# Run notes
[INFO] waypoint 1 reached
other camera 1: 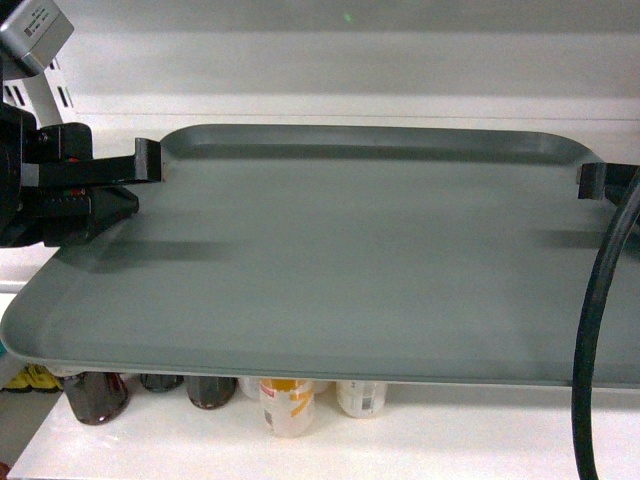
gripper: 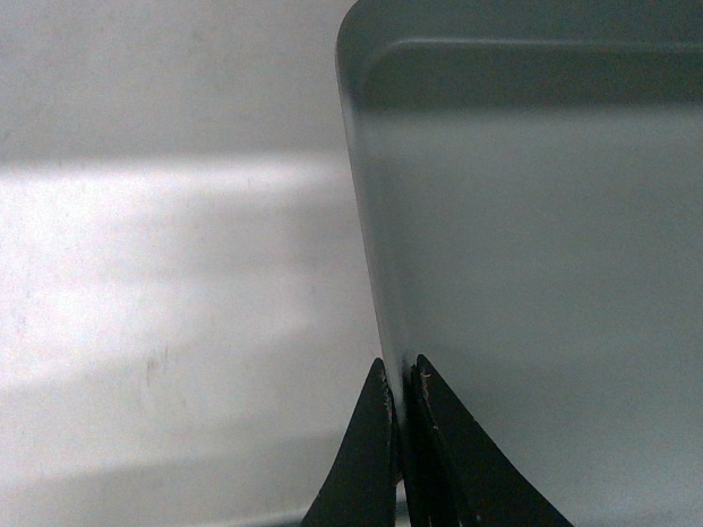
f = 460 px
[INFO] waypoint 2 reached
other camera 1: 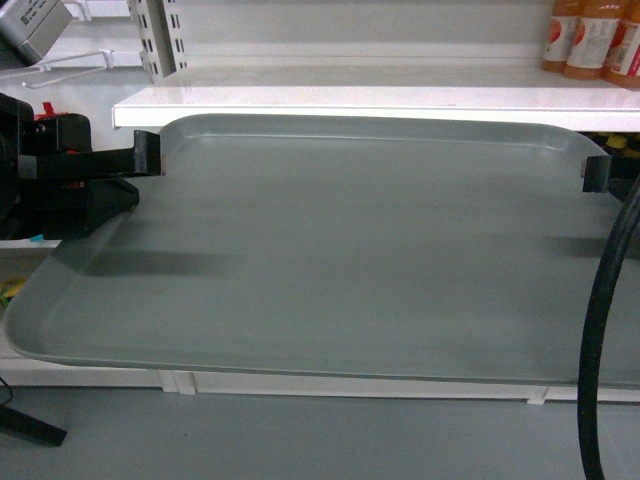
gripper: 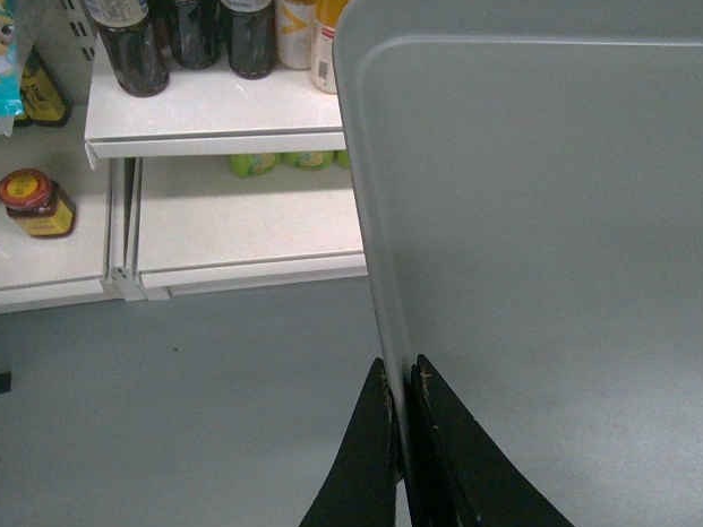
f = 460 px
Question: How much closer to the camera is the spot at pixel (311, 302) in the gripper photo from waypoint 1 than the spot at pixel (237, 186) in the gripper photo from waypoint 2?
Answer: 71.1 cm

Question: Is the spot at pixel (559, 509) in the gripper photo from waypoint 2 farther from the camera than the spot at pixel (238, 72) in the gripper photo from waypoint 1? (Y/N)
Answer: N

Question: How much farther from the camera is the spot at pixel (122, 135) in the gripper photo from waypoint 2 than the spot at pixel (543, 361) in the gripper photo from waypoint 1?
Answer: 47.5 cm

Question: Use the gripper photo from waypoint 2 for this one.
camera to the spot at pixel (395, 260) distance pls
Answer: 11.4 cm

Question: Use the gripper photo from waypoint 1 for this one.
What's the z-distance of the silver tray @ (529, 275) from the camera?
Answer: 12.0 cm

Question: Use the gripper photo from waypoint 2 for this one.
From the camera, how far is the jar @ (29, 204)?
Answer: 70.2 cm

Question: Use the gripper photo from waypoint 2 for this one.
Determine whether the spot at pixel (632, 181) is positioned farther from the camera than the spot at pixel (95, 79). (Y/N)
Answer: N

